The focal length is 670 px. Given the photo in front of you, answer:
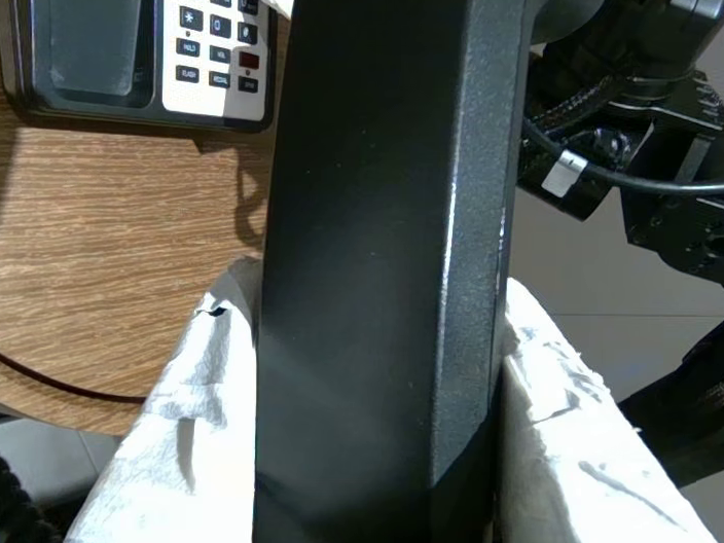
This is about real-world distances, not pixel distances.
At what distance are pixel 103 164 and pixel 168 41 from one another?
0.231 feet

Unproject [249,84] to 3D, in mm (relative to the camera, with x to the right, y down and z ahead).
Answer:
(-59, -97, 353)

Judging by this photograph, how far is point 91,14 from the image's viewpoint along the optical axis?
0.939 ft

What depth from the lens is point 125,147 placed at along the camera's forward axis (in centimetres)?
34.5

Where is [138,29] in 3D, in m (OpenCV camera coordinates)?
(-0.102, -0.110, 0.304)

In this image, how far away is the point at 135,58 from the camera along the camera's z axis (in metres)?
0.305

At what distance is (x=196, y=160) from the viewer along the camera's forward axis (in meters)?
0.387

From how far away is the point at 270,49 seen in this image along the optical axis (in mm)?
360

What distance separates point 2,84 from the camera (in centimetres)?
29.1

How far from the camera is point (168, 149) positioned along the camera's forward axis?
36.8 cm

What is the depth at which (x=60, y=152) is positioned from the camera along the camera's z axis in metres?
0.317

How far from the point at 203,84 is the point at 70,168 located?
0.077m

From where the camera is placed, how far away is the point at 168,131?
14.47 inches

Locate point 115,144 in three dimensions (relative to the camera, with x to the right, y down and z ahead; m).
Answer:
(-0.126, -0.065, 0.339)
